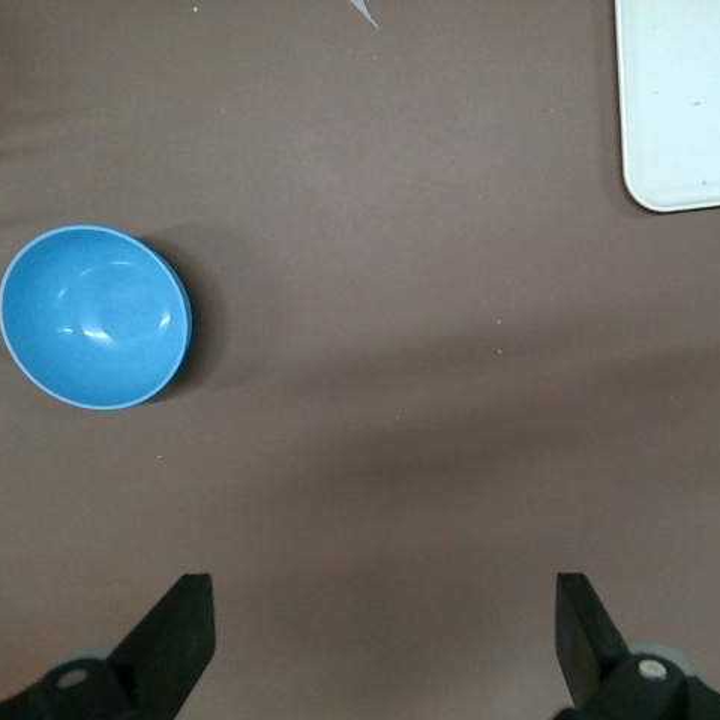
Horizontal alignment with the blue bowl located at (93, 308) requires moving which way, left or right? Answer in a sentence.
Relative to the gripper, the blue bowl located at (93, 308) is on the left.
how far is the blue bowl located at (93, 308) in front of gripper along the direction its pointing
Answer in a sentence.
Depth-wise, along the approach, the blue bowl located at (93, 308) lies in front of the fingers by 29.7 cm.
